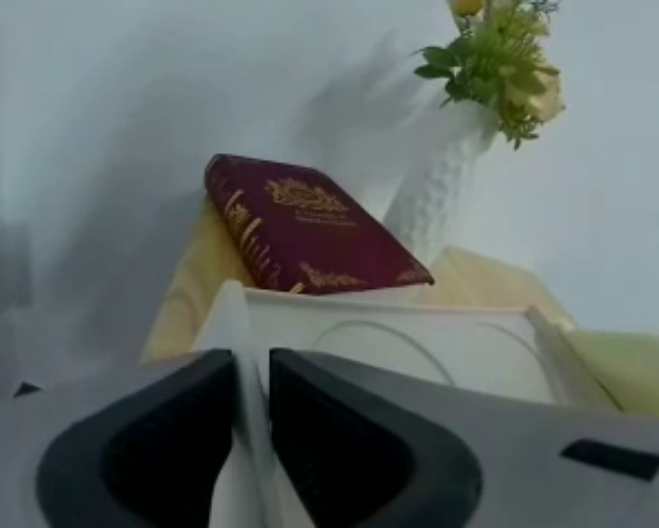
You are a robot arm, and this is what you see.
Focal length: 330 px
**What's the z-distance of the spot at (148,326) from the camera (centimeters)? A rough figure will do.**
around 56 centimeters

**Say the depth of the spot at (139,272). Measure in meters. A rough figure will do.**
around 0.49 meters

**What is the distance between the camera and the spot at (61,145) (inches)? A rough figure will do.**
around 14 inches

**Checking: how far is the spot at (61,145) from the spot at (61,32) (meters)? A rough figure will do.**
around 0.16 meters

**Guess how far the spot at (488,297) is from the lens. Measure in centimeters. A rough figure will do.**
around 47 centimeters

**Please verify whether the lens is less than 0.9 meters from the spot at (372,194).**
yes

